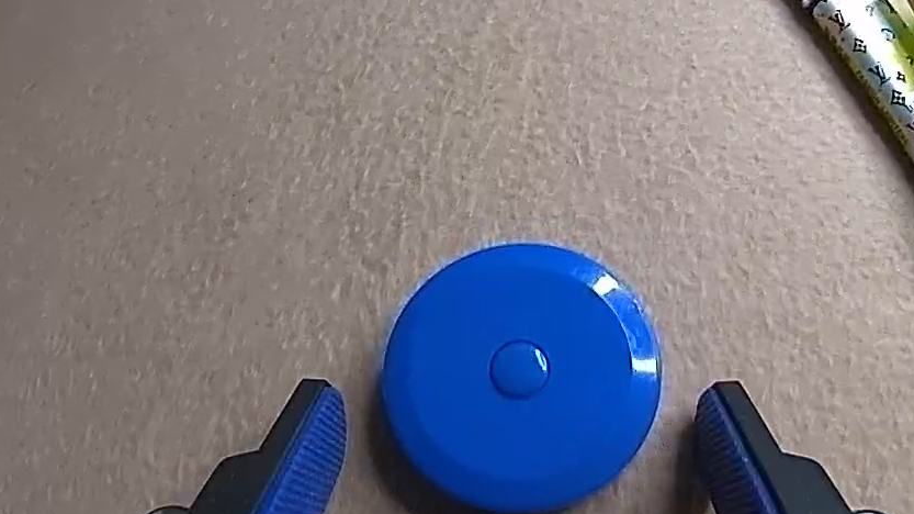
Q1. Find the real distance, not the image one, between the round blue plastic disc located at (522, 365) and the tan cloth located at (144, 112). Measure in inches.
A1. It comes to 5 in.

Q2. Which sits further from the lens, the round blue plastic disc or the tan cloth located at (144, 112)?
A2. My answer is the tan cloth.

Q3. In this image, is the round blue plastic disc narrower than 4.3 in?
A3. Yes

